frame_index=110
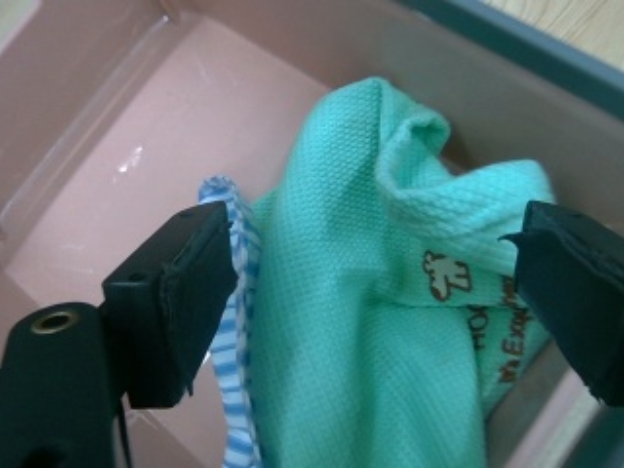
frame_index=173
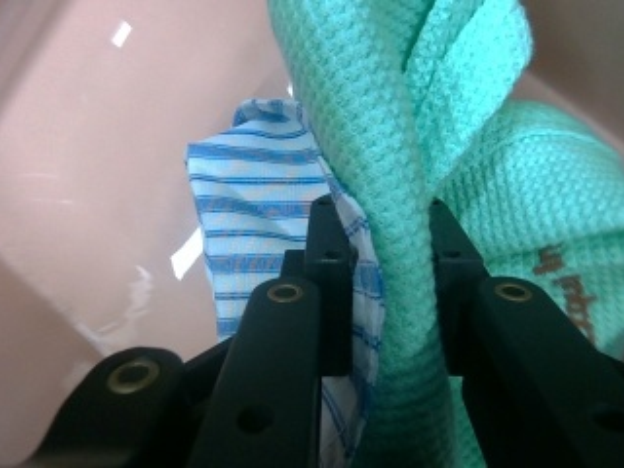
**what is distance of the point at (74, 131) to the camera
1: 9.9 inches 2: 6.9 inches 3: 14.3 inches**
2

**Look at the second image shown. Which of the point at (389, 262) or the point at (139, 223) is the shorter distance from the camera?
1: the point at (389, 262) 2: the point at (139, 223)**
1

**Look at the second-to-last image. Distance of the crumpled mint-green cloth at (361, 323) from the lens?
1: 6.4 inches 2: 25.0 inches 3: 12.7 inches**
1

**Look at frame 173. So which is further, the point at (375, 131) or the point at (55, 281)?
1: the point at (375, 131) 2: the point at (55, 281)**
2

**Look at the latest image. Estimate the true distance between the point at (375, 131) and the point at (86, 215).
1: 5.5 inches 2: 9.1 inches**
1

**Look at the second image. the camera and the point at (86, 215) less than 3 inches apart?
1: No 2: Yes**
1

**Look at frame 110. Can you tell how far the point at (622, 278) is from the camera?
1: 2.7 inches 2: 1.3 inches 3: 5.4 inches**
1

